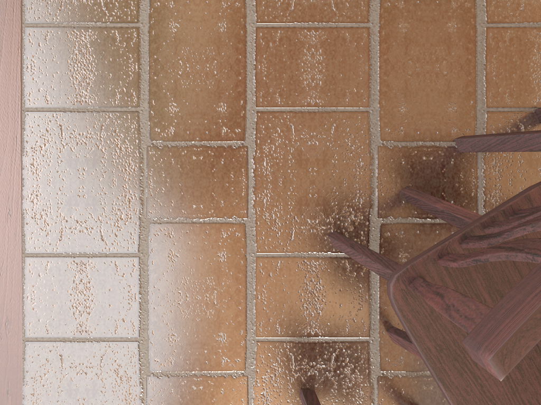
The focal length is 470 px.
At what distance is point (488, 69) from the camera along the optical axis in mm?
1666

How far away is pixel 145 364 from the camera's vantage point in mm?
1666

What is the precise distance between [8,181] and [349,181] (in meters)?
1.21

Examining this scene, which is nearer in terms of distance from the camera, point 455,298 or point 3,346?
point 455,298

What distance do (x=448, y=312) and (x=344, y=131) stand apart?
127 cm

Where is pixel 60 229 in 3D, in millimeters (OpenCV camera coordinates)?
(-747, 95, 1666)

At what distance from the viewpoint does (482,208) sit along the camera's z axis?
167 cm

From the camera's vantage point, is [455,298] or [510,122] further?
[510,122]

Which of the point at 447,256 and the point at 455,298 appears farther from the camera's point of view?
the point at 447,256

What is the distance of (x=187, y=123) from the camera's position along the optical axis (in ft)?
5.47

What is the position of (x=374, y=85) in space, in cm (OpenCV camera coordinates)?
(37, -42, 167)

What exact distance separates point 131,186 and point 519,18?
1.50 meters

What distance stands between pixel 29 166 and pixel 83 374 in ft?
2.51

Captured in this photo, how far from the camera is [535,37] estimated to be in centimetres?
167

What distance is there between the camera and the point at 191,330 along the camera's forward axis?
1.67 meters

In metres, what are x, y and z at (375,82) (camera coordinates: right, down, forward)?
(0.37, -0.43, 1.67)

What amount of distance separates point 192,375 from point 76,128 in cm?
97

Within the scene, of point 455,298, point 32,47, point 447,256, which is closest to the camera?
point 455,298

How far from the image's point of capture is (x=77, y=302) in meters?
1.67

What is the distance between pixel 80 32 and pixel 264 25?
0.65 metres

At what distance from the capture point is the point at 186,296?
5.47 feet

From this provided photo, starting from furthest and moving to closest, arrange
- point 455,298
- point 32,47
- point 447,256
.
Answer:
point 32,47, point 447,256, point 455,298

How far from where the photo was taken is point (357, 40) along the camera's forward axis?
1665 millimetres
